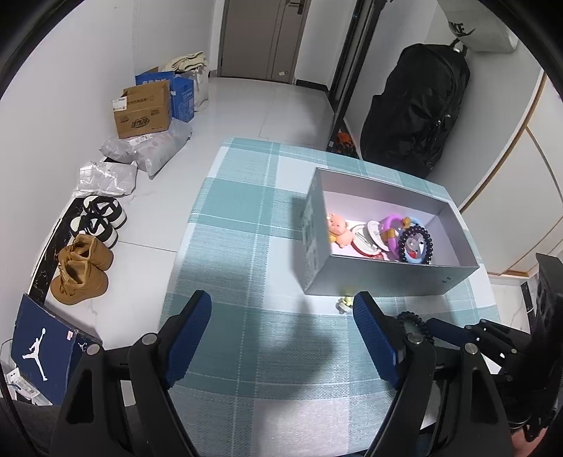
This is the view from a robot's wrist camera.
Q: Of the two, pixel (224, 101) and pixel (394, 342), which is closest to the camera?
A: Pixel (394, 342).
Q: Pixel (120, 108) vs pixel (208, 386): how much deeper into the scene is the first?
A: About 49.2 centimeters.
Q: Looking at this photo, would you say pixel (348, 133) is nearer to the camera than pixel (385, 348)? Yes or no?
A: No.
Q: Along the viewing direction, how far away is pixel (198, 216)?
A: About 20.4 centimeters.
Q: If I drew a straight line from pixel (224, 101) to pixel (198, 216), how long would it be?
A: About 160.0 centimeters.
